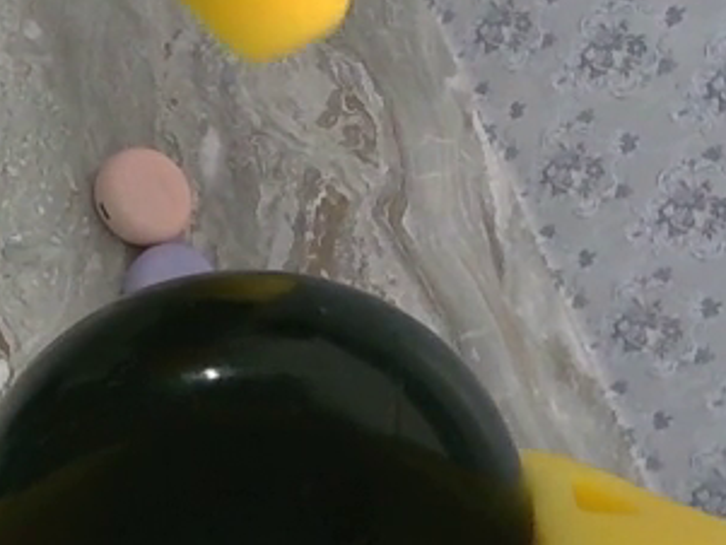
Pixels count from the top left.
distance camera the point at (259,500)
[1] 3 inches
[2] 2 inches
[1] 3 inches
camera to the point at (136,387) distance pls
(Unit: inches) No need to be exact.
3 inches
How far off is the point at (543,220) from whoever took this picture?
[1] 19 inches
[2] 28 inches
[3] 40 inches
[4] 13 inches
[2] 28 inches
The point at (539,543) or the point at (3,150), farther from camera?
[1] the point at (539,543)
[2] the point at (3,150)
[2] the point at (3,150)
